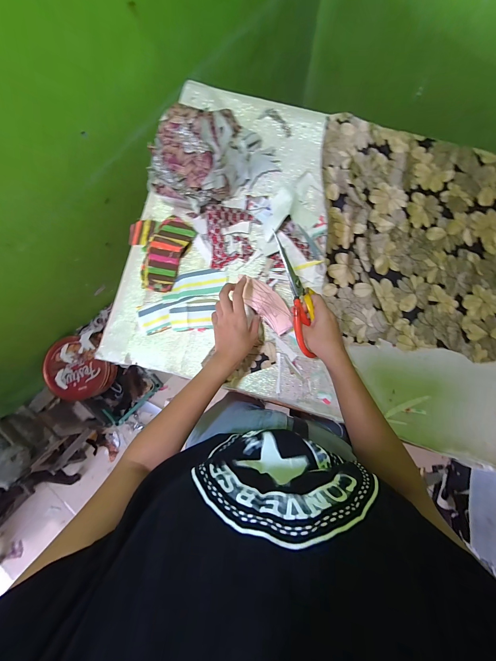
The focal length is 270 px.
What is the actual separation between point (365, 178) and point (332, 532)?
23.31 inches

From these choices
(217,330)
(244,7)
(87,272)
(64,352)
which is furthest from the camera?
(64,352)

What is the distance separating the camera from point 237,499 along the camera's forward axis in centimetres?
20.8

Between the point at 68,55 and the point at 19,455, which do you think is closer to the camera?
the point at 68,55

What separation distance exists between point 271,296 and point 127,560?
393mm

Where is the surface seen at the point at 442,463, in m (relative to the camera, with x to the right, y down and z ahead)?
(0.855, 0.586, 1.170)

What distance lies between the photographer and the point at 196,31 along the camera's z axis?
0.616m

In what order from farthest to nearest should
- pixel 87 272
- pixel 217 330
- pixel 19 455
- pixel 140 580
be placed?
pixel 87 272, pixel 19 455, pixel 217 330, pixel 140 580

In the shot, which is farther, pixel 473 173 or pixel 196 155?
pixel 473 173

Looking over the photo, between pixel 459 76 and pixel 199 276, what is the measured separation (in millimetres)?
1082

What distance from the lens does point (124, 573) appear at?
0.165 m

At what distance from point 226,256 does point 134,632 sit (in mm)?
501

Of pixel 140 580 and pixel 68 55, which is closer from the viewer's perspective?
pixel 140 580

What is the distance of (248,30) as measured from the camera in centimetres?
70.5

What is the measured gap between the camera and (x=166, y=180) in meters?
0.484

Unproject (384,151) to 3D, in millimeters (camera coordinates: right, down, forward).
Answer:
(275, -361, 536)

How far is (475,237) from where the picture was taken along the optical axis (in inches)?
20.20

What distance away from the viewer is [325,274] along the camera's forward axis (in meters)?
0.522

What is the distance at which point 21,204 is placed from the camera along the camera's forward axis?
655mm

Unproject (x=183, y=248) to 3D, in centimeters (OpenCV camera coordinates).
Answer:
(-13.0, -16.3, 52.9)

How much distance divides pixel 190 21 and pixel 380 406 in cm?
92.4

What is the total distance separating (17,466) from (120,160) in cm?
92.1

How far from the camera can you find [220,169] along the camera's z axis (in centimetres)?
48.9
